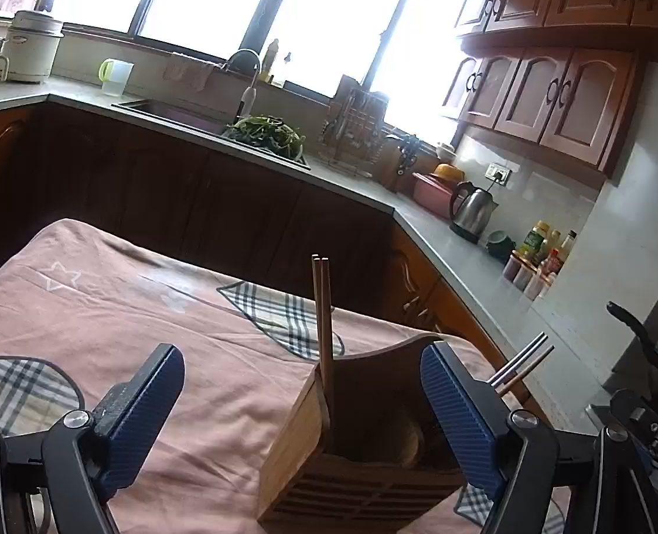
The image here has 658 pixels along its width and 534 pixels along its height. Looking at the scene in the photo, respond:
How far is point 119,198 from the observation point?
116.5 centimetres

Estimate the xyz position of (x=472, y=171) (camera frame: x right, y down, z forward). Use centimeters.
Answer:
(79.3, -50.8, 182.5)

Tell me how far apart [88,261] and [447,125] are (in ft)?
6.72

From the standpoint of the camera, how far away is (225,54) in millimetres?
1615

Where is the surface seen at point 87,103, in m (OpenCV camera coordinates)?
(-0.849, -0.575, 0.975)

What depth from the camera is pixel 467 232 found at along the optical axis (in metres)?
1.45

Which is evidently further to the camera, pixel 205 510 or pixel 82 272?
pixel 82 272

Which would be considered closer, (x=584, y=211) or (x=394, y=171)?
(x=584, y=211)

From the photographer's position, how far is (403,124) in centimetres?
192.8

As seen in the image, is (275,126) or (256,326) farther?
(275,126)

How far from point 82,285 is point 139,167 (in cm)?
92.6

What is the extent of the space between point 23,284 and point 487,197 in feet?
5.04

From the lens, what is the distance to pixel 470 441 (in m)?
0.08

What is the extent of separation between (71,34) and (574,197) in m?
2.45

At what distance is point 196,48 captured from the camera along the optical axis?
1.57 metres

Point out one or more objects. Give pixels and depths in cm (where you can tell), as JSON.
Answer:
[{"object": "wooden utensil holder", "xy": [364, 457]}, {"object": "dish rack", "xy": [355, 129], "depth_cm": 155.1}, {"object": "kettle", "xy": [473, 205], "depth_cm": 143.1}, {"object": "sink", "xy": [176, 111]}, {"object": "pink cloth", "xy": [112, 310], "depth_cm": 36.3}]

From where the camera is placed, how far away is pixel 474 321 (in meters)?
0.79

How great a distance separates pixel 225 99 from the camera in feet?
5.00
